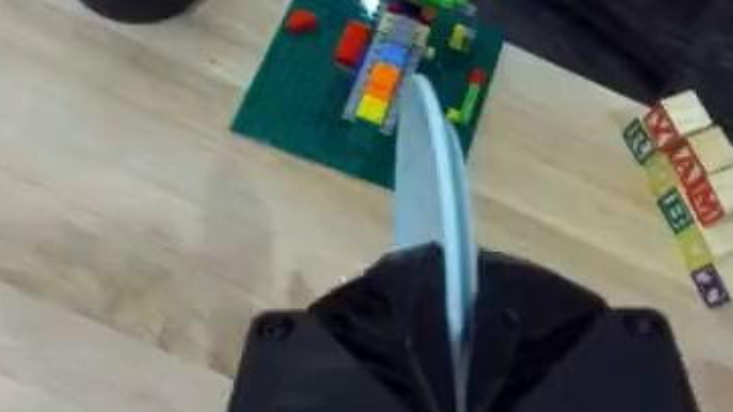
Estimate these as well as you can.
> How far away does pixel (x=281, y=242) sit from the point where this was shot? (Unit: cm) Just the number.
49.5
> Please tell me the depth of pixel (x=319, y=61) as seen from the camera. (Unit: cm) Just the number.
54.4
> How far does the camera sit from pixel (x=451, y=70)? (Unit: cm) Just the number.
55.5
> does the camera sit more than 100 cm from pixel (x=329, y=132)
no
